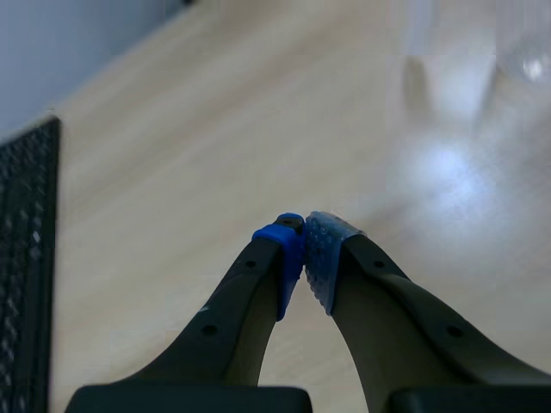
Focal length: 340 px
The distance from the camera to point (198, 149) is 321 mm.
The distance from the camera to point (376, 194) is 228 mm.
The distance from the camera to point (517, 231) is 185 mm.
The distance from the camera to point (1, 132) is 493 mm.
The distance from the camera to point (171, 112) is 366 mm.
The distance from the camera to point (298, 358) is 201 mm.
